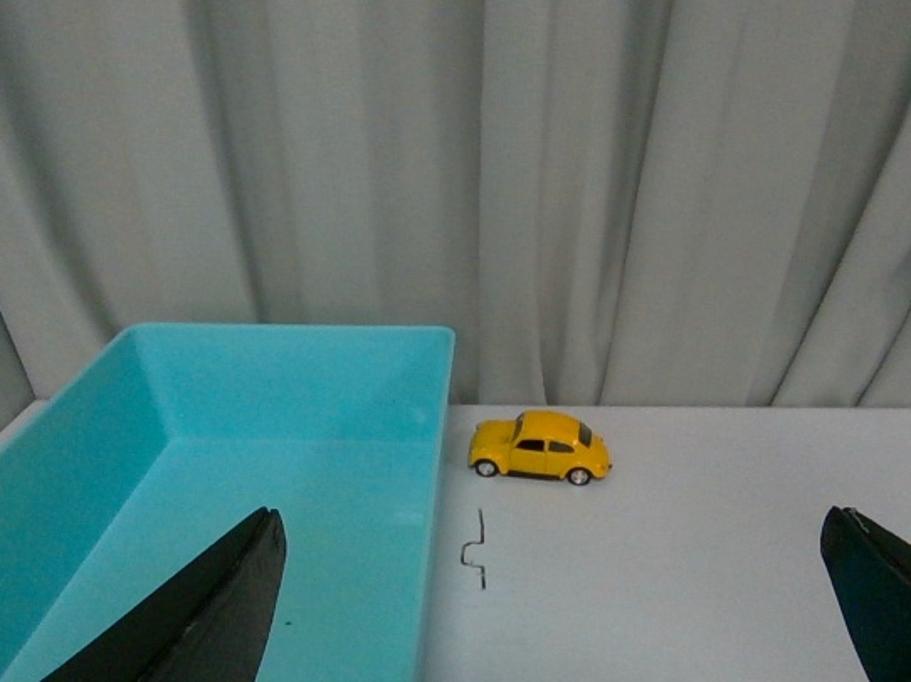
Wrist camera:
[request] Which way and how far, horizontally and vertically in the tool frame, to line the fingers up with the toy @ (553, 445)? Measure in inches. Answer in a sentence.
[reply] The sideways and vertical offset from the gripper's axis to the toy @ (553, 445) is 1.7 in right and 8.7 in down.
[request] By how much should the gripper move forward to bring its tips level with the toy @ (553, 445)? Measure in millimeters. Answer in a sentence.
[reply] Along where the gripper points, the separation between its tips and the toy @ (553, 445) is 318 mm.
